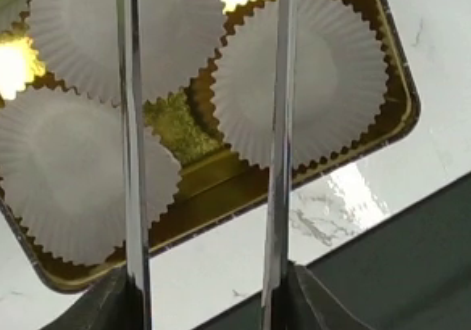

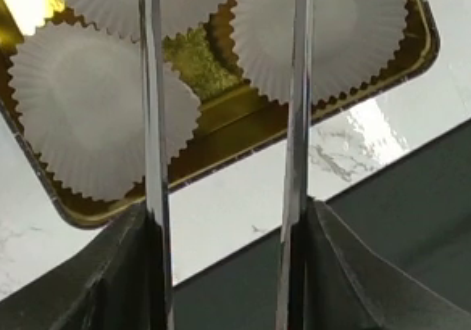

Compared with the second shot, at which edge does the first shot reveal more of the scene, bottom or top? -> Top
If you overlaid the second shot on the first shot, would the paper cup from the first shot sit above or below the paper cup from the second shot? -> Below
